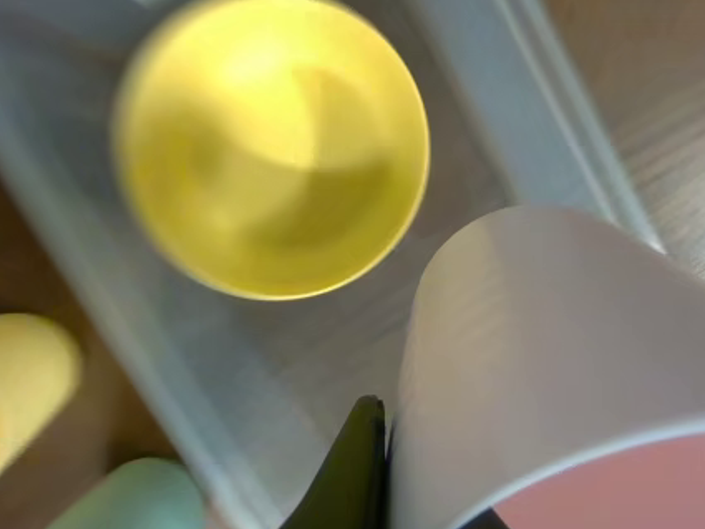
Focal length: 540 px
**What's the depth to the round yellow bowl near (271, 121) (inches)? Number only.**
9.8

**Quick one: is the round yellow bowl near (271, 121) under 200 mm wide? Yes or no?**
Yes

